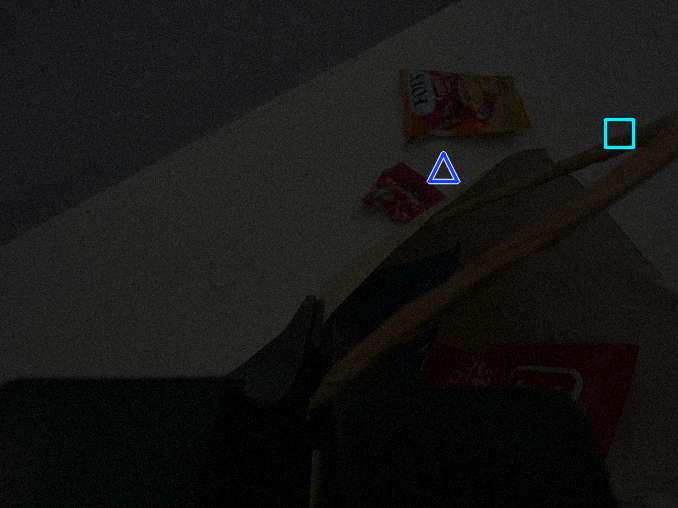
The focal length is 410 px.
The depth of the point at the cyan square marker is 51cm.
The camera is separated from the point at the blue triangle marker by 52cm.
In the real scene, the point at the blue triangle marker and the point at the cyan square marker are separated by 22cm, point to point.
